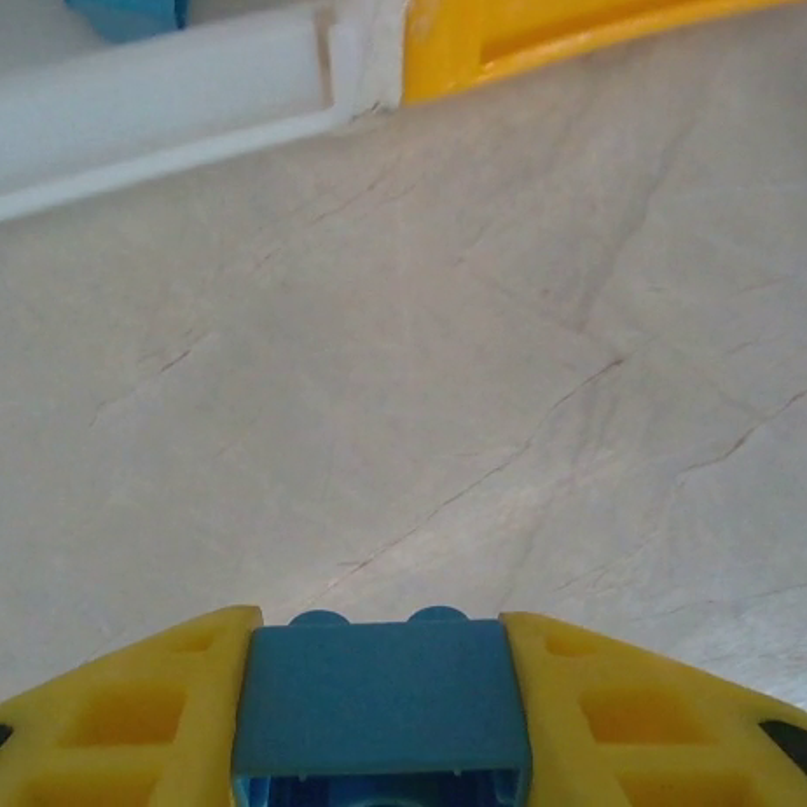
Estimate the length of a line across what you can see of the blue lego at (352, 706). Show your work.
Actual size ≈ 2.8 cm
Opposite edges: (240, 706), (521, 706)
Apparent size = 521 − 240 = 281 px
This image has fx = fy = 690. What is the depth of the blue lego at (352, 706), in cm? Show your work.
Distance = focal length × actual size ÷ apparent size = 690 × 2.8 ÷ 281 = 6.9 cm
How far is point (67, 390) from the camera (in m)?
0.174
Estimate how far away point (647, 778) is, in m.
0.057
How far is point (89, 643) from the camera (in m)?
0.192
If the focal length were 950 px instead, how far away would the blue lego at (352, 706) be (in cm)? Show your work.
Distance = focal length × actual size ÷ apparent size = 950 × 2.8 ÷ 281 = 9.5 cm
